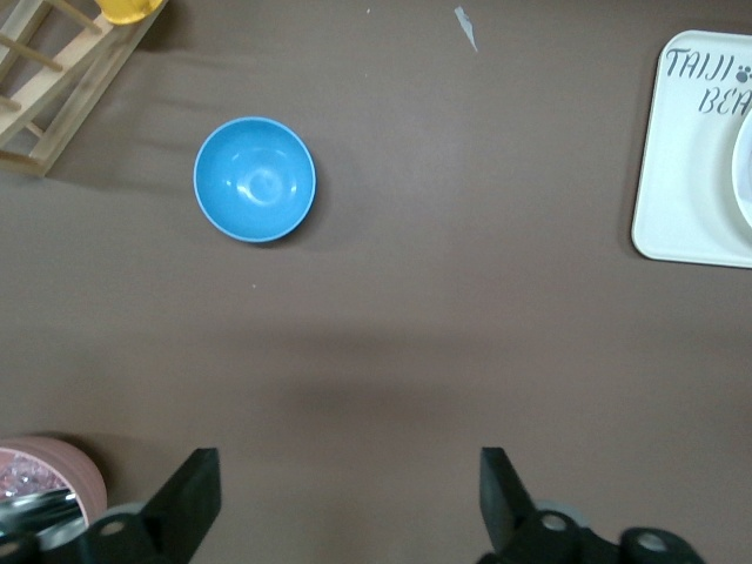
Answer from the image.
1. how far left right up down to get on the blue bowl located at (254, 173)
Left: 137 mm, then up: 163 mm.
2. Would the gripper still be short of the blue bowl after advancing 280 mm in the direction it points?
Yes.
